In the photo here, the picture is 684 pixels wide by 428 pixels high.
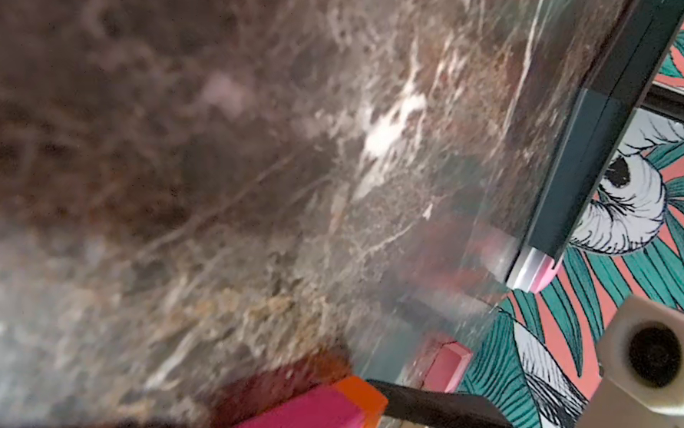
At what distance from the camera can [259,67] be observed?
6.5 cm

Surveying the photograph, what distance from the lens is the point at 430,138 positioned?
0.138 meters

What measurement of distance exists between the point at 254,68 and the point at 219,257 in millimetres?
28

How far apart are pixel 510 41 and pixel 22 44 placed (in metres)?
0.153

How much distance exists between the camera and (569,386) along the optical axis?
823 millimetres

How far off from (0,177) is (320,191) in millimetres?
60

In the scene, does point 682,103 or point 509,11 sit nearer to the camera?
point 509,11

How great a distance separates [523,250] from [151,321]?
570 millimetres

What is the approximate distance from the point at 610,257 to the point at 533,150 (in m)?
0.580

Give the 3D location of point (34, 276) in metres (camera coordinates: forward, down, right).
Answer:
(0.050, 0.006, -0.031)

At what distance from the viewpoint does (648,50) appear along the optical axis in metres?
0.391

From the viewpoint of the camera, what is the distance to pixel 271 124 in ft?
0.239

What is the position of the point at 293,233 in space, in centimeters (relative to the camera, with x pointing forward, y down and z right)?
(9.5, 0.3, -0.9)

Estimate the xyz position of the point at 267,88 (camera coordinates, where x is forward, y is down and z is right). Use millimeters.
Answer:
(68, -16, -10)

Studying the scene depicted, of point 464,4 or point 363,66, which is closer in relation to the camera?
point 363,66

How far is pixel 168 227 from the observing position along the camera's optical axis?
6.4 centimetres

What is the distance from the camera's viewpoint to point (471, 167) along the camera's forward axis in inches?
7.76

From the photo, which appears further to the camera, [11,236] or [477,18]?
[477,18]

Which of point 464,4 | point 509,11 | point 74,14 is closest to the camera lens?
point 74,14

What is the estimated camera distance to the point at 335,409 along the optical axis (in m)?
0.142

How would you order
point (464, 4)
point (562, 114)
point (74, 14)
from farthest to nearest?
point (562, 114) > point (464, 4) > point (74, 14)

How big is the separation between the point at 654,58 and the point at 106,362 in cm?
43.0

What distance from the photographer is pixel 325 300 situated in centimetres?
12.5
